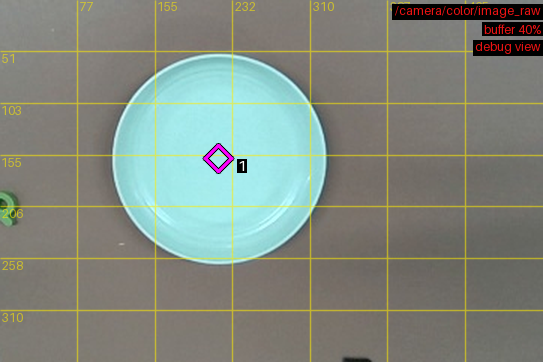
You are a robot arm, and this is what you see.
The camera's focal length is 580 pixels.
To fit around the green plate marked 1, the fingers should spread 20.0 centimeters.
